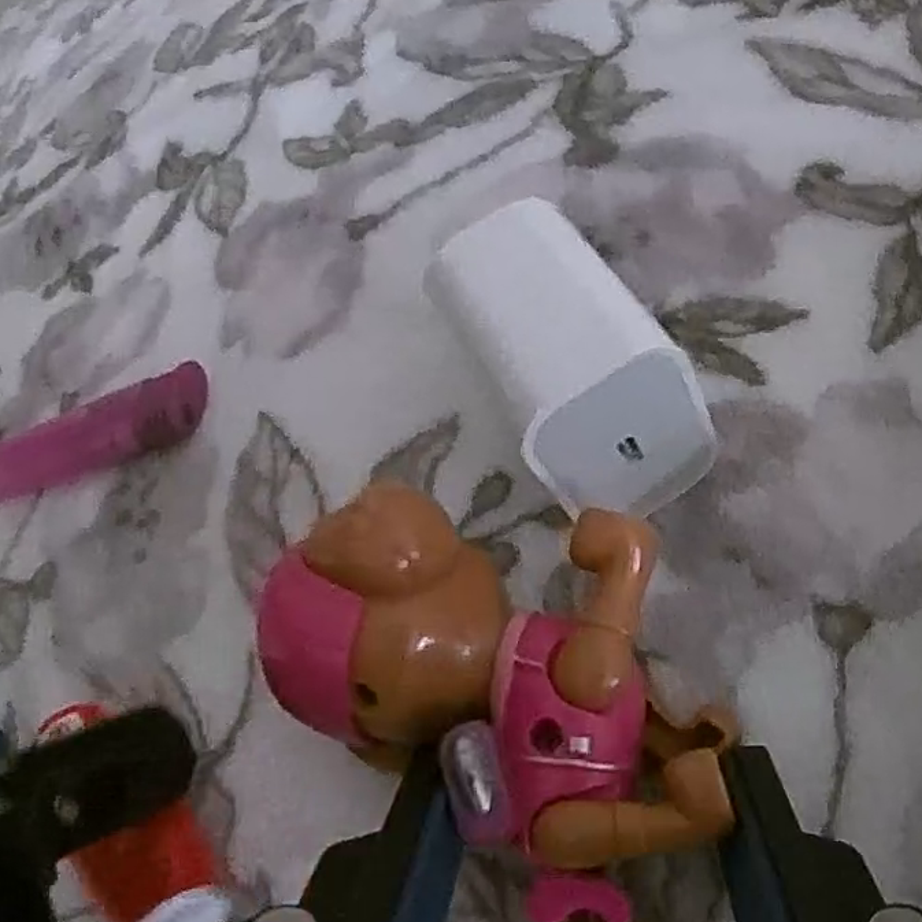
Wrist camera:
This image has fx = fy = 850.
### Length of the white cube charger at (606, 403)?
roughly 5.6 cm

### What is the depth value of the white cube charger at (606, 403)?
roughly 11.7 cm

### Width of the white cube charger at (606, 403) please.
roughly 2.4 cm

